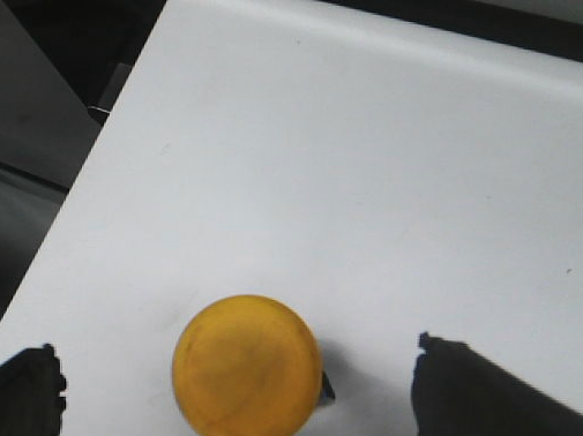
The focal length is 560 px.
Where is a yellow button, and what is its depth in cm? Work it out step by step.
Pixel: (247, 374)
Opposite edges: (172, 373), (321, 373)
Span in the image = 321 - 172 = 149 px
Actual span ≈ 3.8 cm
Depth = focal length * actual span / span in the image = 560 * 3.8 / 149 = 14.3 cm
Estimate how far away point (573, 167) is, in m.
0.23
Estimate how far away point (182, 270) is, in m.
0.23
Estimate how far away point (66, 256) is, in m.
0.24
